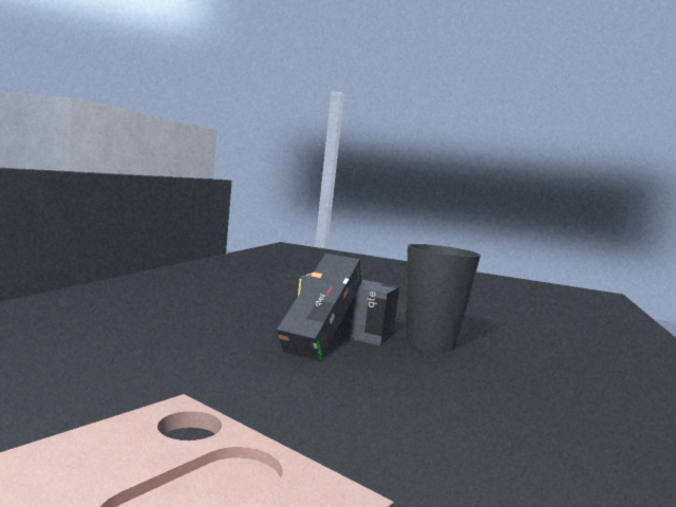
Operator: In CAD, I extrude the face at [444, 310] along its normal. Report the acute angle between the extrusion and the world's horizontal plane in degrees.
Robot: 7 deg
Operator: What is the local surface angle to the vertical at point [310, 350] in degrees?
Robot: 33 deg
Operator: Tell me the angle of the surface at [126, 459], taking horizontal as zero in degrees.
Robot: 0 deg
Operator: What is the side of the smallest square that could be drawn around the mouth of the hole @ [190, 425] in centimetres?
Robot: 4.0 centimeters
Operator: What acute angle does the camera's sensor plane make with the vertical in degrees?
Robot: 8 deg
